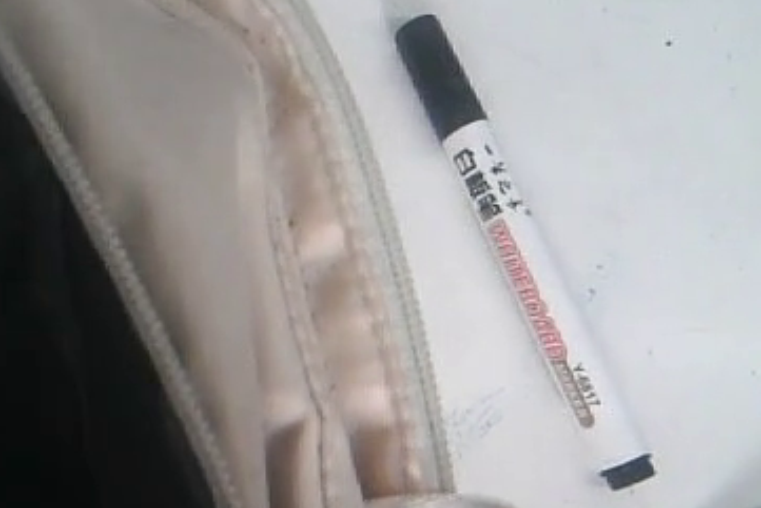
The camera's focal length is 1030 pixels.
Q: Jaw opening for the white marker in centimetres? Answer in a sentence.
A: To fit around the white marker, the fingers should spread 1.3 cm.
Q: What's the real length of the white marker, longest dimension in centimetres? Answer in a sentence.
A: The maximum extent of the white marker is roughly 13.5 cm.
